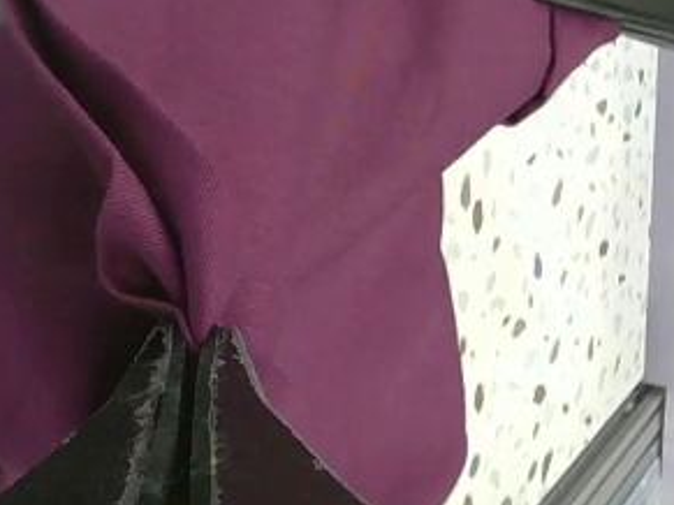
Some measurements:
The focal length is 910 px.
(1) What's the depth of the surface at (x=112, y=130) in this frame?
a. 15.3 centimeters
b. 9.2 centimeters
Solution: a. 15.3 centimeters
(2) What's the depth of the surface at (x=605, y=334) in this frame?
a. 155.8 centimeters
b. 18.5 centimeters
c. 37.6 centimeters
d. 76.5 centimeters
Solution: d. 76.5 centimeters
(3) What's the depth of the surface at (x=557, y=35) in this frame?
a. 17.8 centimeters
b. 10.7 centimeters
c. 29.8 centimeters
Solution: c. 29.8 centimeters
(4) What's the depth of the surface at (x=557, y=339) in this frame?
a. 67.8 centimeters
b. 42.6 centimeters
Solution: a. 67.8 centimeters
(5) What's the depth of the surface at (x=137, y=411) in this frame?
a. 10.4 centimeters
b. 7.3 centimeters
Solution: a. 10.4 centimeters
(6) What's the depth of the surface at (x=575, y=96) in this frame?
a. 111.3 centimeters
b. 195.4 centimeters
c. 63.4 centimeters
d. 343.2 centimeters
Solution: c. 63.4 centimeters
